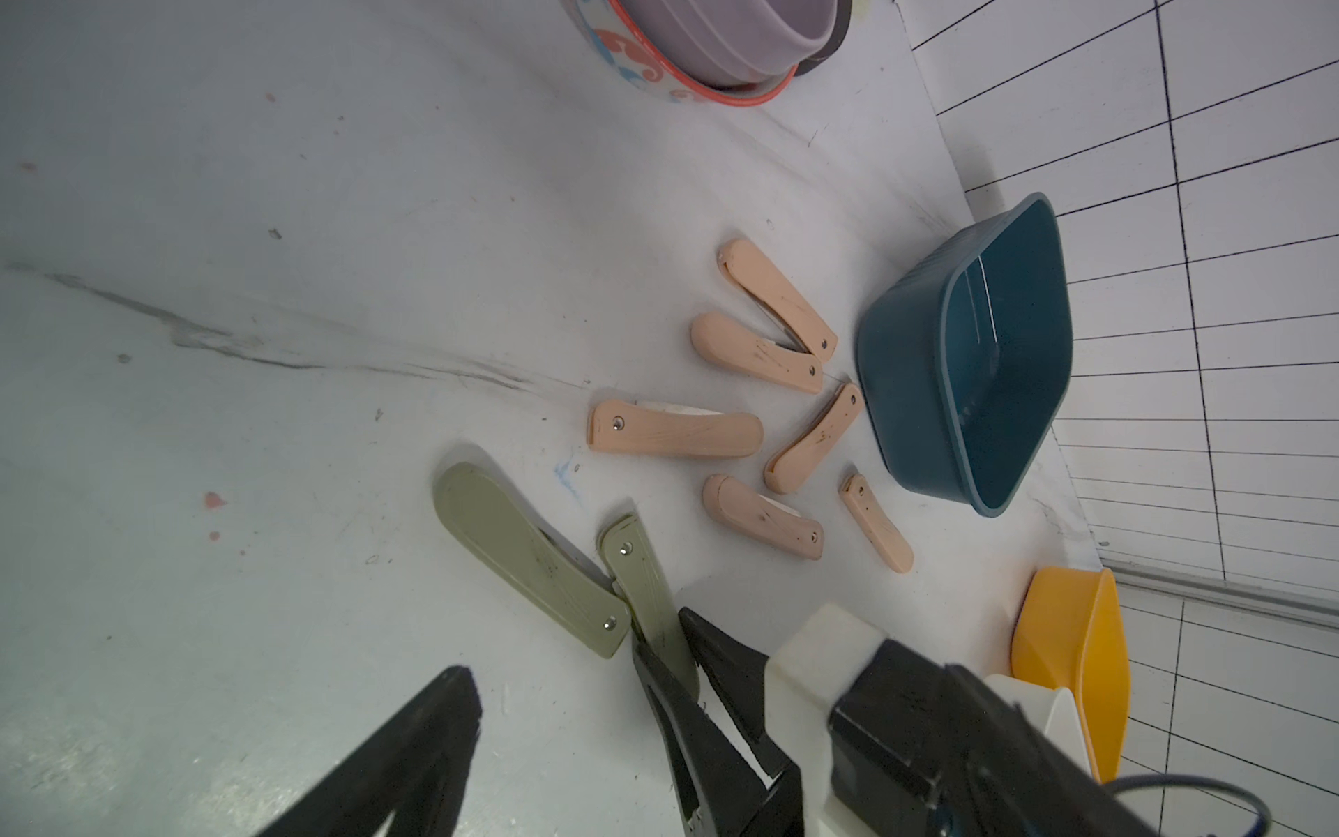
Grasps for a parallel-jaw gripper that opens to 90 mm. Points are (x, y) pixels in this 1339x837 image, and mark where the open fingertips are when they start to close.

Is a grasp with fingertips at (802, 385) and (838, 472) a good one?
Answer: No

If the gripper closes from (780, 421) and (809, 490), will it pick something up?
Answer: Yes

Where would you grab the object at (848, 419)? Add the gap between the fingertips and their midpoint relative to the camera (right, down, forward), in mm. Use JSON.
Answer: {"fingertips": [[803, 407], [824, 466]], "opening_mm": 41, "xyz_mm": [76, 10, 296]}

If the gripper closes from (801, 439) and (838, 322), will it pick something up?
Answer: No

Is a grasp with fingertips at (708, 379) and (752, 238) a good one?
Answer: Yes

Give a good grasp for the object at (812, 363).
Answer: [[768, 406], [772, 248]]

